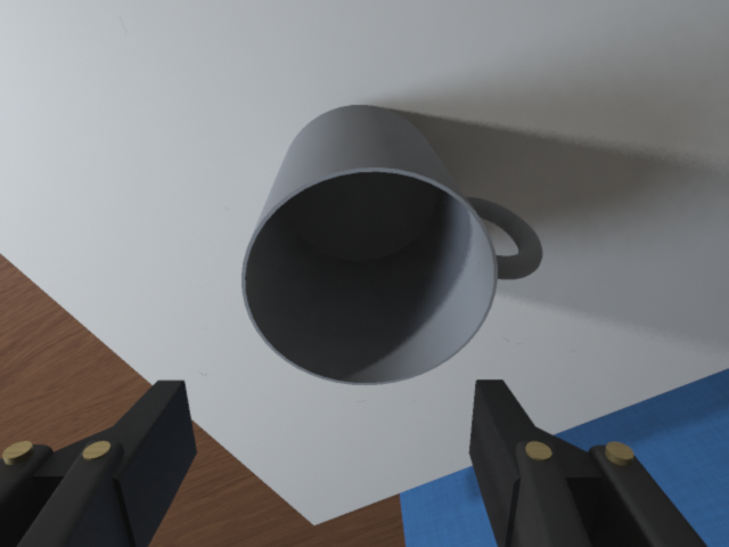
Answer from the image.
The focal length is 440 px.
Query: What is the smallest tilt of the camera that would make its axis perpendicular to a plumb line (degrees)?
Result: 59 deg
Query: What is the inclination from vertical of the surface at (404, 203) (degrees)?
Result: 90 deg
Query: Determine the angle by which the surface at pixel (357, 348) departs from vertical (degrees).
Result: 0 deg
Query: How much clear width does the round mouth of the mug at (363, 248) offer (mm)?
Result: 90 mm
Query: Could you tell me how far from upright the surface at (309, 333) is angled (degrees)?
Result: 0 deg
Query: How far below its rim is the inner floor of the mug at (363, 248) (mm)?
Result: 103 mm
